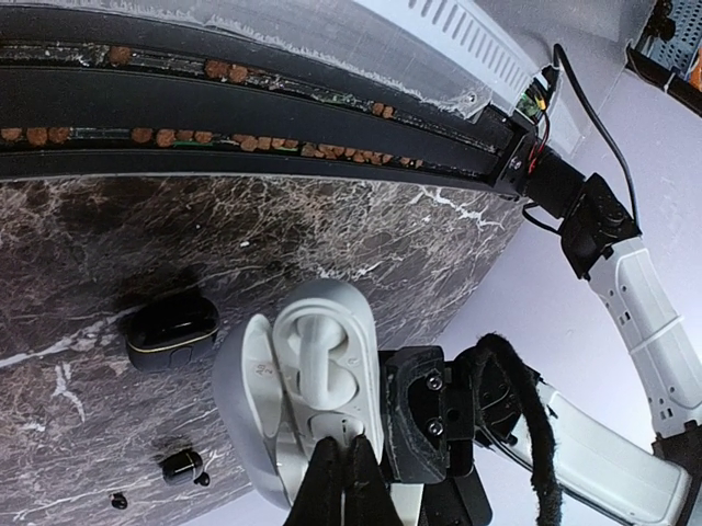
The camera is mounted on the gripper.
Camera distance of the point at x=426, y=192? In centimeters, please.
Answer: Around 28.6 centimeters.
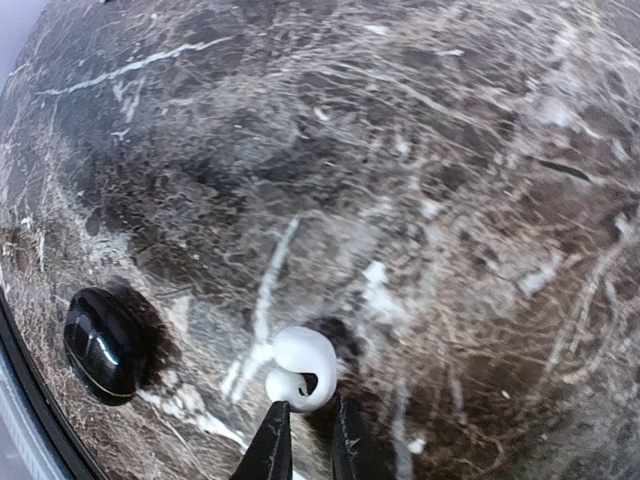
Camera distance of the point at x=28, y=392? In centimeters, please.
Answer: Around 19.0 centimeters.
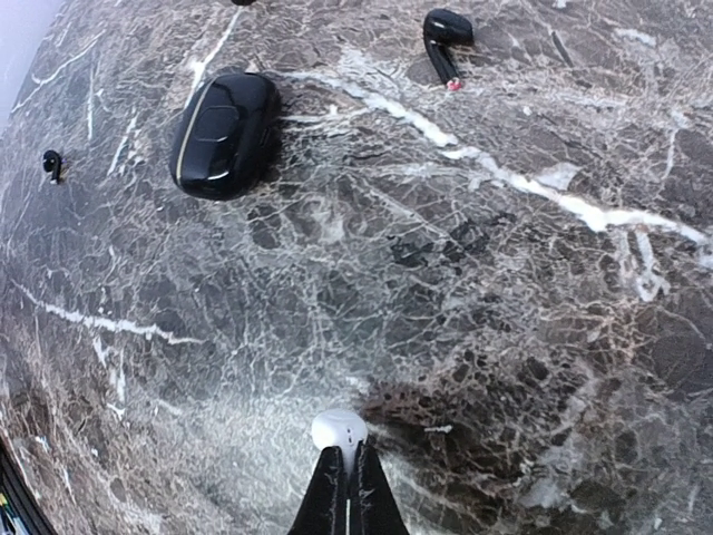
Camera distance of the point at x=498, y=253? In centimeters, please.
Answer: Around 10.6 centimeters.
